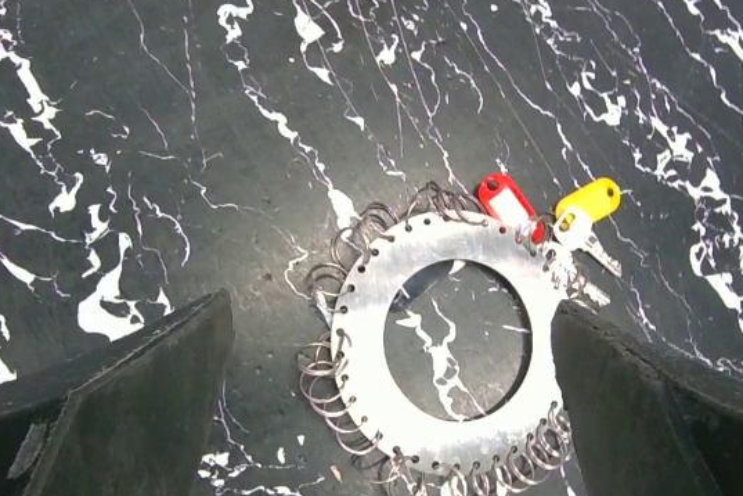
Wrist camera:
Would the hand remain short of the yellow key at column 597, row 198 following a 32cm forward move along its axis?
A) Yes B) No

B

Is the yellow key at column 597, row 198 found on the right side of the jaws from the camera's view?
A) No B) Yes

B

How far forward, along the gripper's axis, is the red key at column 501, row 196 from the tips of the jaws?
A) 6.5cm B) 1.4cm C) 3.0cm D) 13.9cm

D

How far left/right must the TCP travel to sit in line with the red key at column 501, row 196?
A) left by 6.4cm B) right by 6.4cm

B

